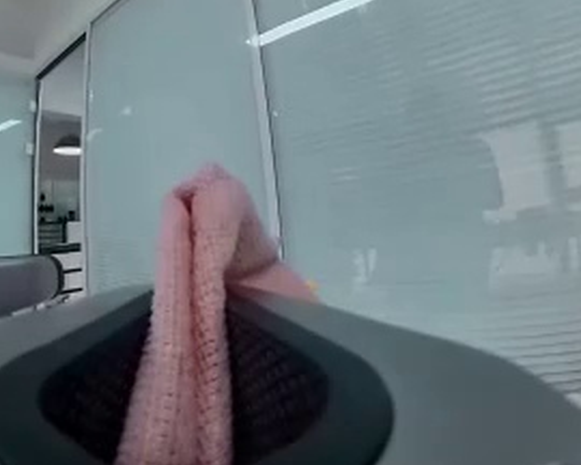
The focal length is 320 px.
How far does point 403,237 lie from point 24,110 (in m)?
2.689

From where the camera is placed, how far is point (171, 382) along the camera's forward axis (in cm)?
8.5

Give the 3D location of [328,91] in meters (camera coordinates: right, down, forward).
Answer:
(0.117, -0.375, 0.850)

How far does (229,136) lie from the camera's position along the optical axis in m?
1.028

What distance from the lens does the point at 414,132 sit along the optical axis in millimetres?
772

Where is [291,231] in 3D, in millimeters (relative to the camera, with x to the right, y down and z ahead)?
(4, -2, 953)

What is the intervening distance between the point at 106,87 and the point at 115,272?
0.951 meters

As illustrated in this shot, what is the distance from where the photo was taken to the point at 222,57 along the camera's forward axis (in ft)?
3.305

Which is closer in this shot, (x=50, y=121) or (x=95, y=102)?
(x=95, y=102)

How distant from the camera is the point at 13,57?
1.713 meters

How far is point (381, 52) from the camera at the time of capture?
77.2 cm

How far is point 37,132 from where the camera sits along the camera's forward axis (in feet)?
6.421

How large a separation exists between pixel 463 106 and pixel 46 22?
283.0cm

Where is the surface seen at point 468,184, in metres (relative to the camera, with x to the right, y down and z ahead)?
(0.405, -0.089, 0.737)

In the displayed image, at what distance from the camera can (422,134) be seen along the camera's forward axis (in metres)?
0.764

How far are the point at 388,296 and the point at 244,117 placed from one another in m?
0.661

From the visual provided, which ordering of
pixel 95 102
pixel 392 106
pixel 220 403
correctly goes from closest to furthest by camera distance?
pixel 220 403 < pixel 392 106 < pixel 95 102

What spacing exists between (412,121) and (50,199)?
250.0 centimetres

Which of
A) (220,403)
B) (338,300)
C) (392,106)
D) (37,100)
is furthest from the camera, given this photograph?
(37,100)

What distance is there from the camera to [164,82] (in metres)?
1.154

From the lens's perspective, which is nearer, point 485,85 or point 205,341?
point 205,341

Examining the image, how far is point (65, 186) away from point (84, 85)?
40.25 inches

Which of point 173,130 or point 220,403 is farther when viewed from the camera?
point 173,130
